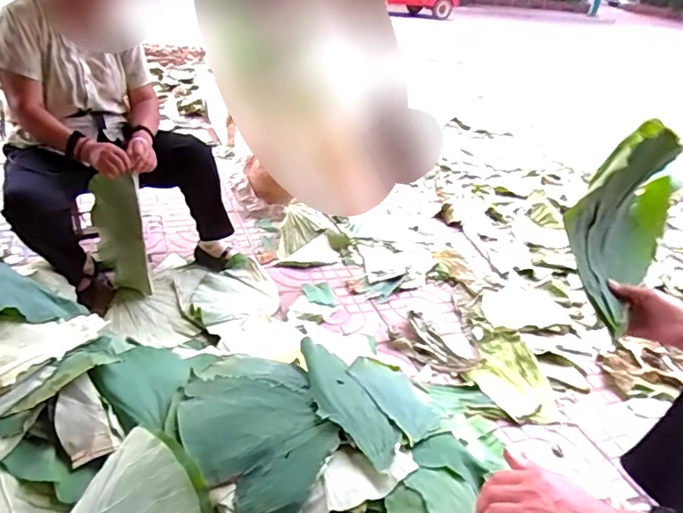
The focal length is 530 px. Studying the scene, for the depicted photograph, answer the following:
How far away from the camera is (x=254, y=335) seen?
1485mm

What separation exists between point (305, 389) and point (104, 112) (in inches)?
44.31

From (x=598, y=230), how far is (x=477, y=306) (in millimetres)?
903

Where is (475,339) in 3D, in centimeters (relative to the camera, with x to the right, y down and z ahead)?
(39.7, 24.7, 162.5)

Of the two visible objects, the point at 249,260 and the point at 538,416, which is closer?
the point at 538,416

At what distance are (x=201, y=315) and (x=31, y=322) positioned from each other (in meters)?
0.54

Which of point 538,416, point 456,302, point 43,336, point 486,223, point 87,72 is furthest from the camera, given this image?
point 486,223

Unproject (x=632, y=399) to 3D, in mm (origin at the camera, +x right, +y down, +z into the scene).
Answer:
(774, 383, 1482)

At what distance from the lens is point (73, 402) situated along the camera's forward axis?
88.8 cm

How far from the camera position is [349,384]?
1052 mm

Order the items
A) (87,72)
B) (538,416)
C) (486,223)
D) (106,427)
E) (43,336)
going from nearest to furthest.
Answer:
(106,427), (43,336), (538,416), (87,72), (486,223)

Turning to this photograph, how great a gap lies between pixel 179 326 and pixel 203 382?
1.794 feet

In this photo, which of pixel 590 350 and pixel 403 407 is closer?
pixel 403 407

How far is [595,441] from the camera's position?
4.475 feet

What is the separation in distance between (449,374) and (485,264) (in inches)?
26.18

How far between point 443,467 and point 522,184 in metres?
2.16

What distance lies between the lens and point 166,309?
1553mm

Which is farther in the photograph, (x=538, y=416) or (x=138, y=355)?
(x=538, y=416)

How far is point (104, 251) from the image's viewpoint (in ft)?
5.40

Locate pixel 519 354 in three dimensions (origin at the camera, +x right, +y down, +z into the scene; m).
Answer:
(0.499, 0.276, 1.544)

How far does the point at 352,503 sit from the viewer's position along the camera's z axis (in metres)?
0.84

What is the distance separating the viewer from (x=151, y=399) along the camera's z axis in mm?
988

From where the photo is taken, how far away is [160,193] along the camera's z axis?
220.6cm
